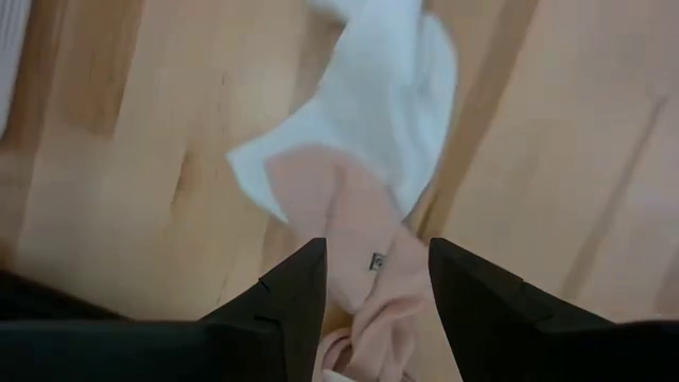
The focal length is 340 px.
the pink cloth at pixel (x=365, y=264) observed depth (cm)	17.4
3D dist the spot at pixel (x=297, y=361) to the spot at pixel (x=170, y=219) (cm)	15.5
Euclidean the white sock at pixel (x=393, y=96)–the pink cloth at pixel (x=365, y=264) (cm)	8.3
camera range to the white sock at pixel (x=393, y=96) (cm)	15.7
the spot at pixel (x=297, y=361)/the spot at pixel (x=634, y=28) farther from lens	spot at pixel (x=634, y=28)
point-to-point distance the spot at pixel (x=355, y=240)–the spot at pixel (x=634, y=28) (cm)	15.8
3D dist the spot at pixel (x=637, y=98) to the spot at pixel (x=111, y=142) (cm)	26.9
